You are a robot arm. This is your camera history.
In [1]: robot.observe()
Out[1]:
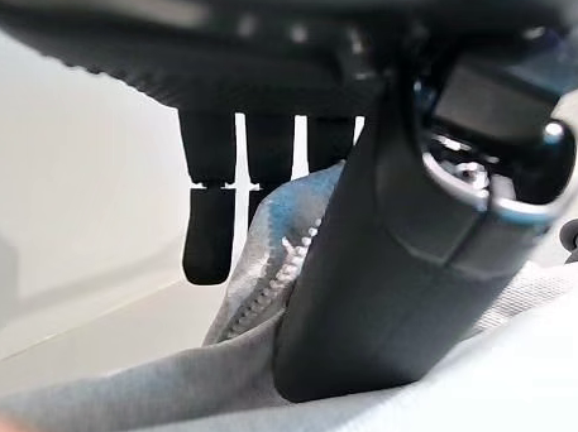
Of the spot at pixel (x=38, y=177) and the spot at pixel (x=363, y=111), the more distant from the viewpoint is the spot at pixel (x=38, y=177).
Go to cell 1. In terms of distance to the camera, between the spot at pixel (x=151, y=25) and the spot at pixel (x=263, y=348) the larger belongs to the spot at pixel (x=263, y=348).
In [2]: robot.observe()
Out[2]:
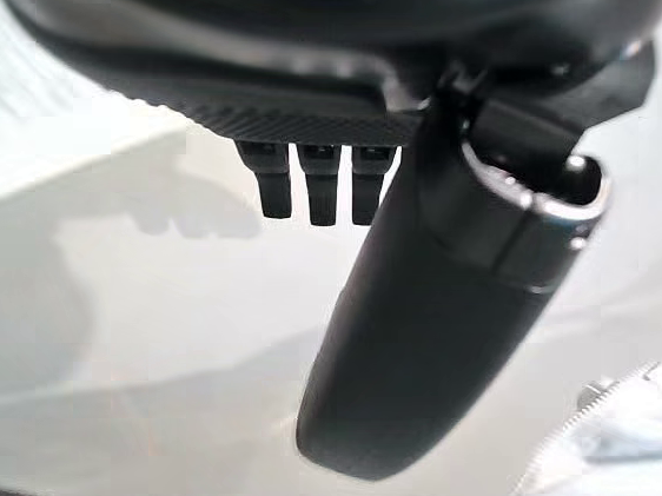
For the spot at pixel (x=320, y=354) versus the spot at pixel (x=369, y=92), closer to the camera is the spot at pixel (x=369, y=92).
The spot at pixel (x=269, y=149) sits 12 cm from the camera.
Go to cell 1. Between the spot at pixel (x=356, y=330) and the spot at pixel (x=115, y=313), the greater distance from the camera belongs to the spot at pixel (x=115, y=313).
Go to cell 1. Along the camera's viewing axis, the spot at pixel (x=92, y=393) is 8 cm out.
